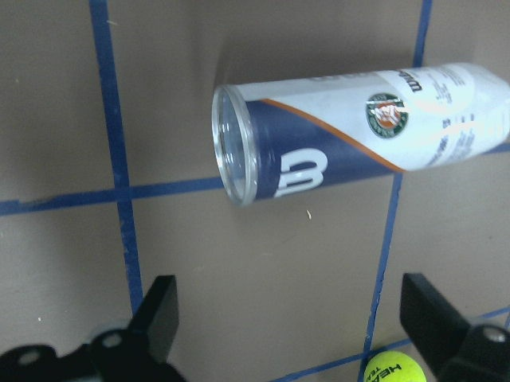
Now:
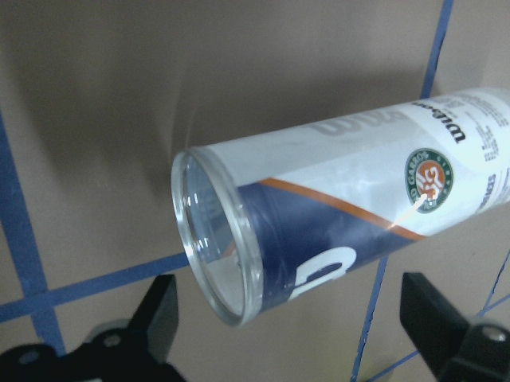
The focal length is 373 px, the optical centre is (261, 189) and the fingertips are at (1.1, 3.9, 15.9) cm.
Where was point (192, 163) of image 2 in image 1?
[226, 98]
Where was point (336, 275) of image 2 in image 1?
[316, 177]
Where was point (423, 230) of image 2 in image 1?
[385, 155]
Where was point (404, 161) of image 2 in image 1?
[366, 99]
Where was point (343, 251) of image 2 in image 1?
[316, 153]
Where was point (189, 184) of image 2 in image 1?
[223, 114]
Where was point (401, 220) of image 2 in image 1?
[362, 139]
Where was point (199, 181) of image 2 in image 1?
[230, 112]
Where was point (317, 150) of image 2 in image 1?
[303, 88]
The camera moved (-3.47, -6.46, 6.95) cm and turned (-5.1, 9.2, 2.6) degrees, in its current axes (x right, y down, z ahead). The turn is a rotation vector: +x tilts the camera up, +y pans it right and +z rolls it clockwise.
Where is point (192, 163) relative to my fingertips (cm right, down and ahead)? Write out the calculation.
Match in image 1: (226, 98)
Lens distortion: small
Without the rotation = (226, 98) rotated by (5.1, -9.2, -2.6) degrees = (157, 62)
Shift in y = 62 - 163 = -101 px
Pixels from centre = 62 - 189 = -127 px
Depth = (focal length * move down - pixels from centre * move ahead) / shift = (373 * (-6.46) - (-127) * 6.95) / (-101) = (-2409.58 - (-882.65)) / (-101) = -1526.93 / (-101) = 15.1 cm
Right of the camera = (x - centre x) * depth / focal length = (192 - 261) * 15.1 / 373 = -2.8 cm
Down from the camera = (y - centre y) * depth / focal length = (163 - 189) * 15.1 / 373 = -1.1 cm
Offset = (right, down, depth) - fingertips = (-2.8, -1.1, 15.1) - (1.1, 3.9, 15.9) = (-3.9, -5.0, -0.8) cm
Is that point where the fingertips would close? no
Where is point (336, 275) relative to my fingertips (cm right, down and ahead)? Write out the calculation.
Match in image 1: (316, 177)
Lens distortion: small
Without the rotation = (316, 177) rotated by (5.1, -9.2, -2.6) degrees = (255, 143)
Shift in y = 143 - 275 = -132 px
Pixels from centre = 143 - 189 = -46 px
Depth = (focal length * move down - pixels from centre * move ahead) / shift = (373 * (-6.46) - (-46) * 6.95) / (-132) = (-2409.58 - (-319.7)) / (-132) = -2089.88 / (-132) = 15.8 cm
Right of the camera = (x - centre x) * depth / focal length = (336 - 261) * 15.8 / 373 = 3.2 cm
Down from the camera = (y - centre y) * depth / focal length = (275 - 189) * 15.8 / 373 = 3.6 cm
Offset = (right, down, depth) - fingertips = (3.2, 3.6, 15.8) - (1.1, 3.9, 15.9) = (2.1, -0.3, -0.1) cm
Is that point where the fingertips would close? maybe
